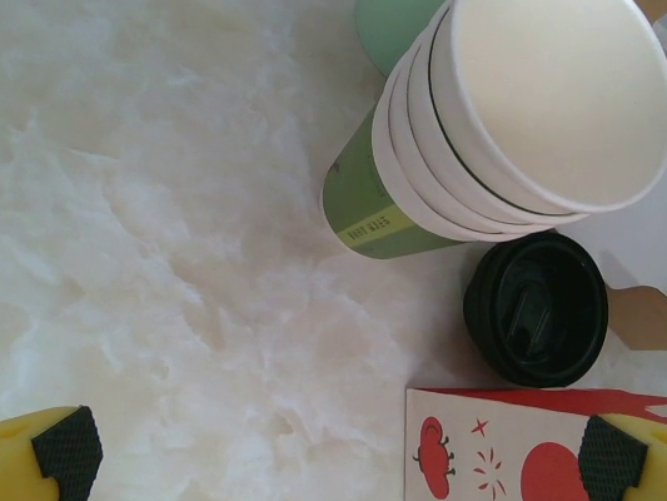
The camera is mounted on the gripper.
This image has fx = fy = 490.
The lidded coffee cup at (534,308) lies at roughly 296 millimeters from the camera.
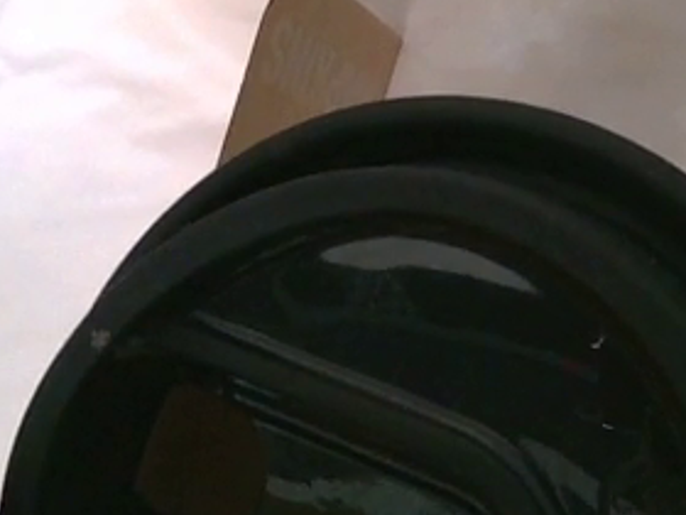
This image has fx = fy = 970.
The black lid at (454,447) lies at roughly 83 millimeters from the camera.
